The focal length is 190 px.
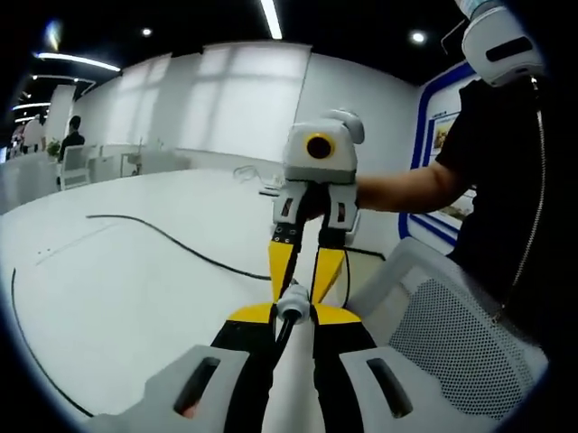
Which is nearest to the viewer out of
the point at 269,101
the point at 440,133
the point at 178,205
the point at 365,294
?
the point at 365,294

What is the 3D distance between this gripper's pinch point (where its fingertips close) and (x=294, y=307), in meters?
0.002

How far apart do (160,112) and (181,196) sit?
8.727 feet

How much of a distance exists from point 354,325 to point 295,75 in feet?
8.673

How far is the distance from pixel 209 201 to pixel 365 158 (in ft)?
6.529

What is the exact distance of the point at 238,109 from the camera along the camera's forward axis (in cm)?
210.6

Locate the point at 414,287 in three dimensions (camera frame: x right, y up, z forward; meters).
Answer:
(0.166, -0.093, 0.209)

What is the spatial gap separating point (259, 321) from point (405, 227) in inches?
90.42

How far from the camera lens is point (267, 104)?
6.796 feet

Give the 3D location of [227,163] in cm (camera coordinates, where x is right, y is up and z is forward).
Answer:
(-84.4, 71.8, 230.2)

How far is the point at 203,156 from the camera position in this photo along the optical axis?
2.296 metres

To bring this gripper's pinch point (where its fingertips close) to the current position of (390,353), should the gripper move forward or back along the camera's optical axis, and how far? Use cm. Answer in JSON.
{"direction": "back", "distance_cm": 6.5}

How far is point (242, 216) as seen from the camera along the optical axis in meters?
0.647

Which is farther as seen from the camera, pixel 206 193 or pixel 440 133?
pixel 440 133

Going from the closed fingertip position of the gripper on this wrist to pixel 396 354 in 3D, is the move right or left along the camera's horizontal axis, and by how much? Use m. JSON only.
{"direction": "right", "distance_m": 0.035}

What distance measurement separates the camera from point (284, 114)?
209.9 cm

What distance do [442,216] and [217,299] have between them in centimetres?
183.4

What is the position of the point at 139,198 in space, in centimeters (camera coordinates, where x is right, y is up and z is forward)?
(-58.7, 7.8, 55.9)

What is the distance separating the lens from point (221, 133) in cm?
220.9

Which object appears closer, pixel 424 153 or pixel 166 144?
pixel 424 153

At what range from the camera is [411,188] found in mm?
289

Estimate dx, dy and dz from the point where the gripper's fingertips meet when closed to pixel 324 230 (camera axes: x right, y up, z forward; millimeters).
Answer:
(25, 49, 52)

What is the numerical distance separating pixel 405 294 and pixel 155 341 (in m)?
0.326

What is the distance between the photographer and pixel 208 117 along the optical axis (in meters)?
2.149

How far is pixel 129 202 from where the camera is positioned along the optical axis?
502mm

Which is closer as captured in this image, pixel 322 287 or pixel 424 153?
pixel 322 287

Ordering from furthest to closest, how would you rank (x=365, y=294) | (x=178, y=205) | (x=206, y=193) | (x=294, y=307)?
(x=206, y=193) → (x=178, y=205) → (x=365, y=294) → (x=294, y=307)
